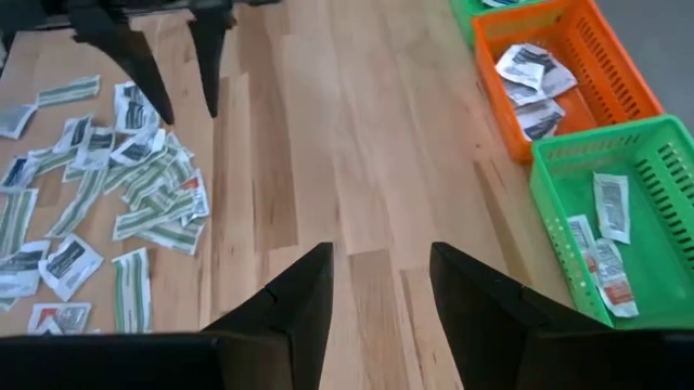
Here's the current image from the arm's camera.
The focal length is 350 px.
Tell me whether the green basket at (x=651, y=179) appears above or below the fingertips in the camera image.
above
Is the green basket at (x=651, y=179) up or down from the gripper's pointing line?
down
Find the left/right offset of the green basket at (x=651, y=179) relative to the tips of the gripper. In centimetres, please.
23.8 centimetres right
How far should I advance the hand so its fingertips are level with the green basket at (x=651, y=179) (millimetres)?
182 millimetres
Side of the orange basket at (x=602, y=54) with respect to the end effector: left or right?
right
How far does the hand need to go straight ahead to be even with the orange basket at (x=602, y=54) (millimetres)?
252 millimetres
